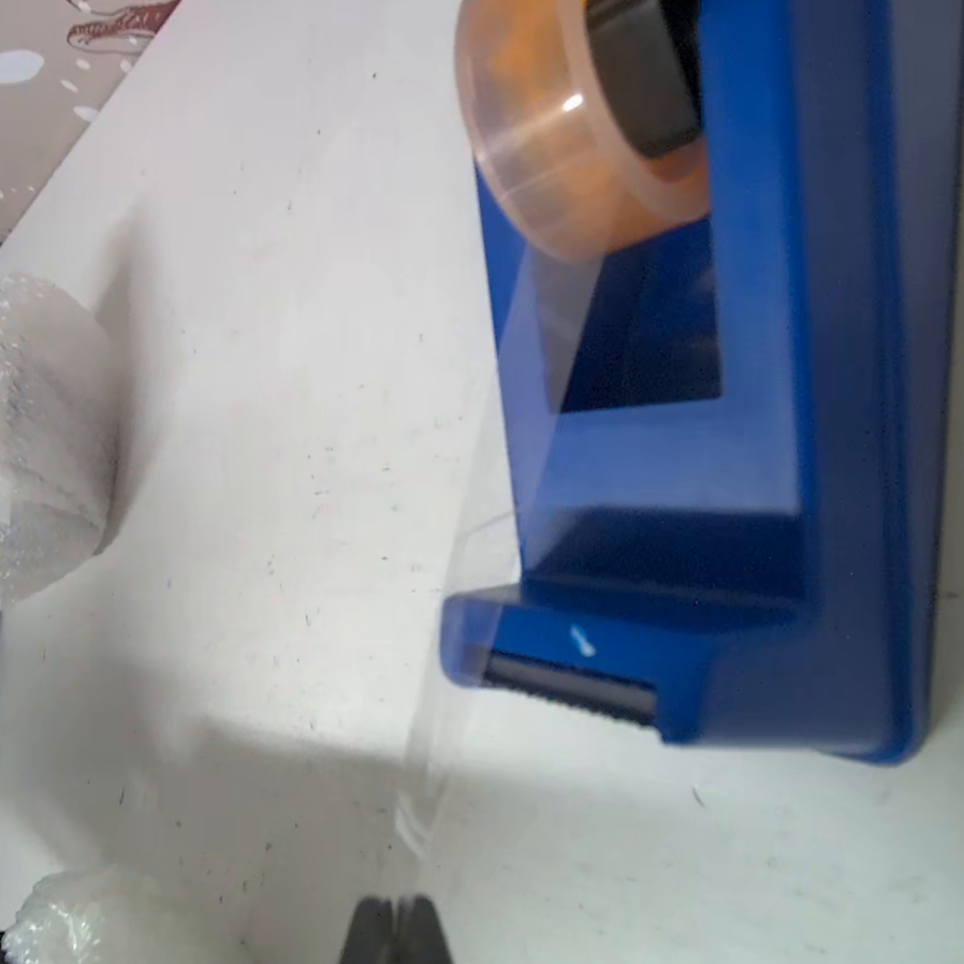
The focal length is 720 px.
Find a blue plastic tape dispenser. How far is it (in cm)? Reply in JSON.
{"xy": [817, 388], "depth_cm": 9.5}
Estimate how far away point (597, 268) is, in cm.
11.9
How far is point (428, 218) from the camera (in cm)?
23.2
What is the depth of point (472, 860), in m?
0.19
